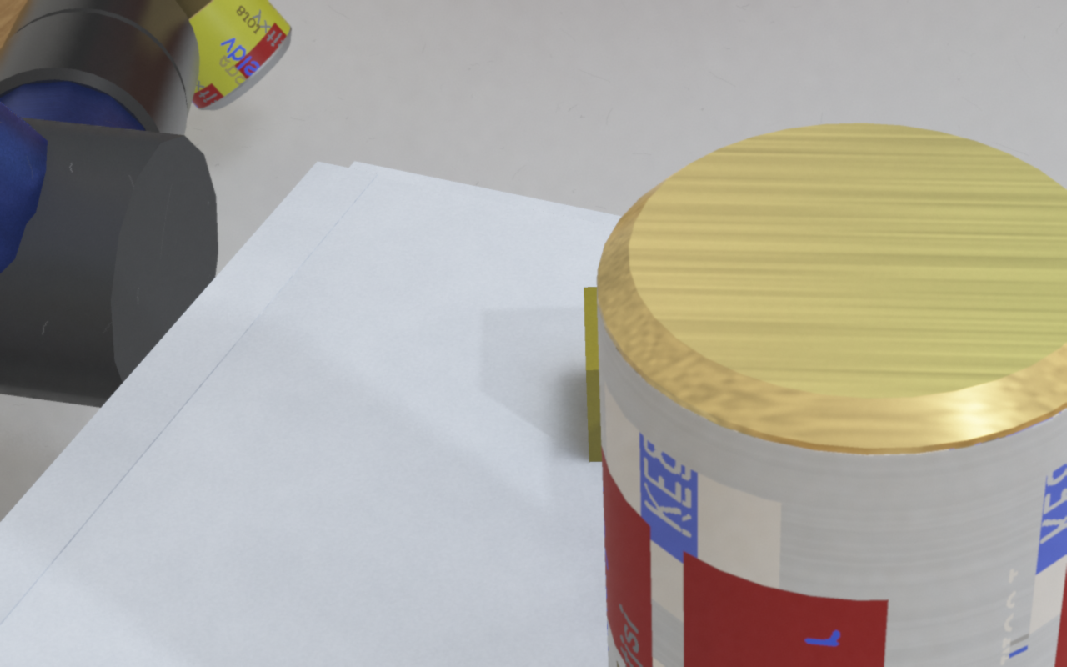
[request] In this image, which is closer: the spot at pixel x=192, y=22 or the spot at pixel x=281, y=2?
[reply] the spot at pixel x=192, y=22
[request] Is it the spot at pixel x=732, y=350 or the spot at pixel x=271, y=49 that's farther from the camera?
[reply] the spot at pixel x=271, y=49
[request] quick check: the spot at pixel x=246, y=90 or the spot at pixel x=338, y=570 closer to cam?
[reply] the spot at pixel x=338, y=570
